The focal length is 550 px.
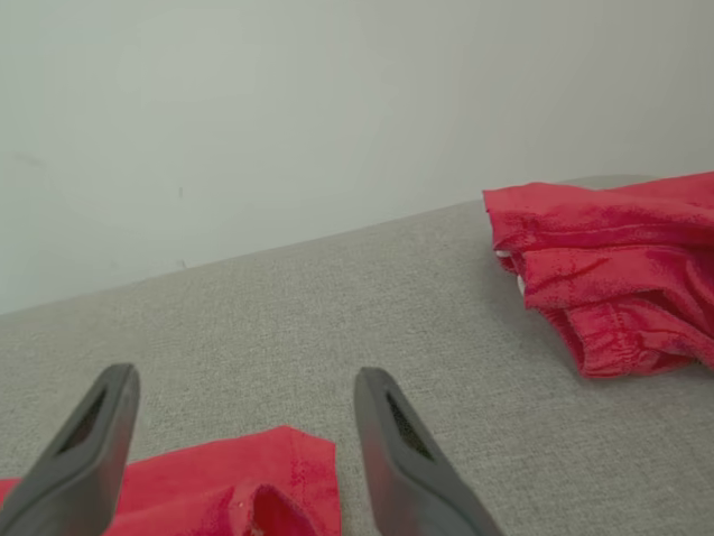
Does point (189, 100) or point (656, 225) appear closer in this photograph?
point (656, 225)

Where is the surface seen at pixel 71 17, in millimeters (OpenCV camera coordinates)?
(-301, -266, 573)

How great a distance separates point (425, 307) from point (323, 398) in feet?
0.286

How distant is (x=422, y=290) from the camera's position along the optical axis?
1.070ft

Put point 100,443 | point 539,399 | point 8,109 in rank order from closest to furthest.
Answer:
point 100,443
point 539,399
point 8,109

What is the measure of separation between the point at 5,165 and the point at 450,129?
20.53 inches

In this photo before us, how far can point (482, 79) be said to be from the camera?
66.5 cm

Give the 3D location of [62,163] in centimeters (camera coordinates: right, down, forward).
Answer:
(-34.7, -12.7, 62.2)

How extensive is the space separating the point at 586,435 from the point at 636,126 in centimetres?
58.8

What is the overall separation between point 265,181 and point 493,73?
0.274m

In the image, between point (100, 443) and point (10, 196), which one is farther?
point (10, 196)

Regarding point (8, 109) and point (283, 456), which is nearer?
point (283, 456)

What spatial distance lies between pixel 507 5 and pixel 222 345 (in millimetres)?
511

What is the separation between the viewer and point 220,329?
32.1 cm

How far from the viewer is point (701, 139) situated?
73.2cm

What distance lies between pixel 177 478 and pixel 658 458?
0.563ft

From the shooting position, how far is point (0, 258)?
0.650 m

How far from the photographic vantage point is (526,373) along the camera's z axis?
0.252 m

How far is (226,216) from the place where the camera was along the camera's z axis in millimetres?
677

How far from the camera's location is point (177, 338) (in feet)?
1.047

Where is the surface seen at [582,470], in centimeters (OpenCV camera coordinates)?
(7.9, 7.2, 20.3)

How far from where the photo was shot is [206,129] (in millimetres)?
636

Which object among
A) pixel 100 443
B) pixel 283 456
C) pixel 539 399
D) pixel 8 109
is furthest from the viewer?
pixel 8 109
